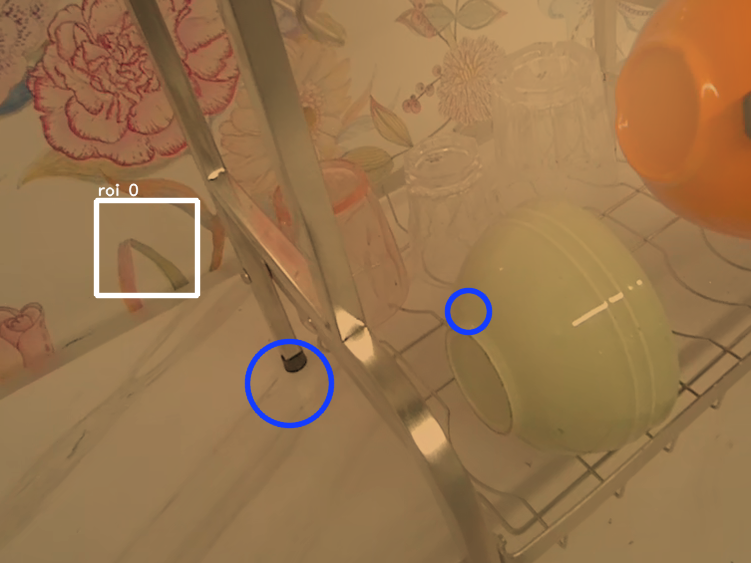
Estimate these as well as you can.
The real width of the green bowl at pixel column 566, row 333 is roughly 8.8 centimeters.
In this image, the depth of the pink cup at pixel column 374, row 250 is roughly 40.4 centimeters.
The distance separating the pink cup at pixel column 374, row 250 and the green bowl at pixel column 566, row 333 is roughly 16.3 centimeters.
